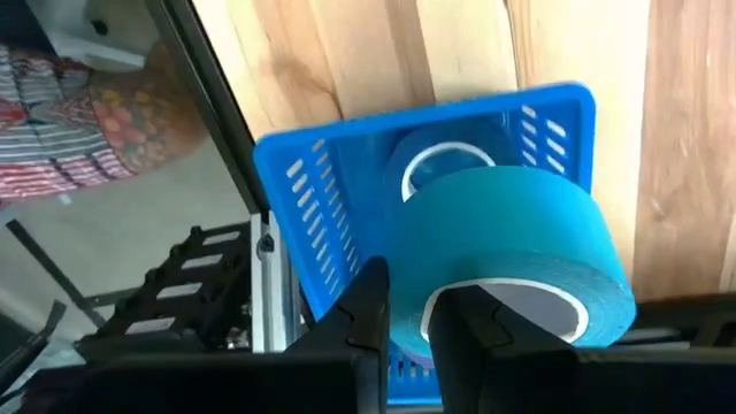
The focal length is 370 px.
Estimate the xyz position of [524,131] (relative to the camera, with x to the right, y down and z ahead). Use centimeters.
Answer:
(6.6, -3.3, 16.3)

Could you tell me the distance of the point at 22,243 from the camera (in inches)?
48.85

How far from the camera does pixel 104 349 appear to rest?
30.1 cm

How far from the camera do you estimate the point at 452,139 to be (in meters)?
0.169

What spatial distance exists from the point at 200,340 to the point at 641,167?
30.7cm

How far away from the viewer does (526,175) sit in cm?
9.6

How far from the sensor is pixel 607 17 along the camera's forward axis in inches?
5.92

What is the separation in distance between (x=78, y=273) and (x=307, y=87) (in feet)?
4.951

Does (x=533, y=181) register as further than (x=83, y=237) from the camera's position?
No

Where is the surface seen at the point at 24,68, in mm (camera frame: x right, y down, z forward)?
(-385, -153, 404)

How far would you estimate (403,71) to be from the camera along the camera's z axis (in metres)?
0.172

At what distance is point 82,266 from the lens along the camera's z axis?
1.260m

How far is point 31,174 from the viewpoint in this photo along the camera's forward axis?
17.14 inches

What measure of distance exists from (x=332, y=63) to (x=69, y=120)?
403 mm

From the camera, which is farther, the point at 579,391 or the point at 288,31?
the point at 288,31

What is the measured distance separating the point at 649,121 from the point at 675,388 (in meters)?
0.172

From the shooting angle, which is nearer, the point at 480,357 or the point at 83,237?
the point at 480,357

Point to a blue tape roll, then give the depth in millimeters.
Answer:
(505,248), 82 millimeters

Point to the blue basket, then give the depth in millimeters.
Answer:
(311, 173), 167 millimeters
